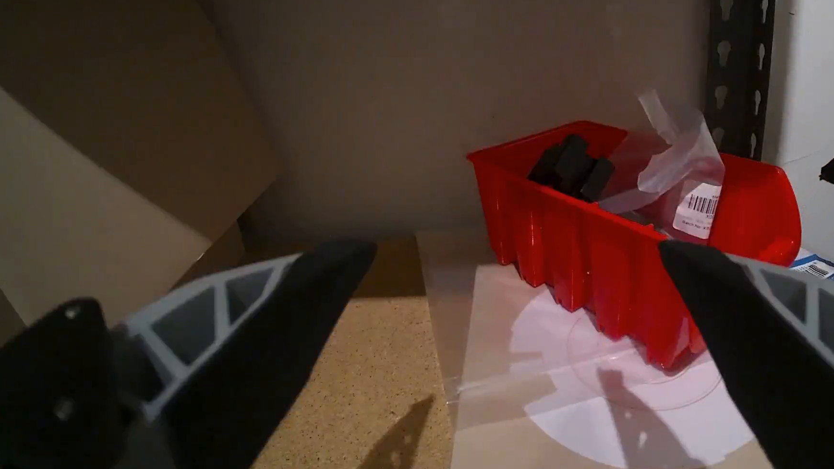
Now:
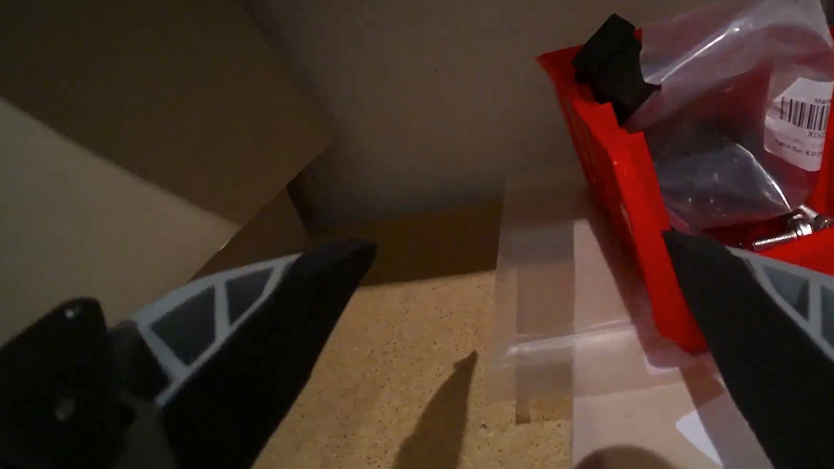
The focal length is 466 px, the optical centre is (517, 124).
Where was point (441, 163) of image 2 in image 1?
[373, 201]
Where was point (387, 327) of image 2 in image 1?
hidden
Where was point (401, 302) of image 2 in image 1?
hidden
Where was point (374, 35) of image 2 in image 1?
[333, 87]
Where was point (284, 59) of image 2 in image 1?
[249, 93]
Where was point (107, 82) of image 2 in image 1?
[121, 113]
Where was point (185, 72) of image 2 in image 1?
[178, 107]
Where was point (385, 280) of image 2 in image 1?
hidden
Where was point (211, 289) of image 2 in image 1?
on the gripper
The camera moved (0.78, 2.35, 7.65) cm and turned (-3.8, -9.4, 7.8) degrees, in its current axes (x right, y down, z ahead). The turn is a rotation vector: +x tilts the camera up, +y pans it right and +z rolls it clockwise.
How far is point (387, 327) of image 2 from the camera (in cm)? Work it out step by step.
Match in image 1: hidden, so can't triangulate
Depth by eye: about 25.0 cm
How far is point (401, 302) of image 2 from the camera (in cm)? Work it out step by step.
Match in image 1: hidden, so can't triangulate
Depth by eye: about 26.9 cm
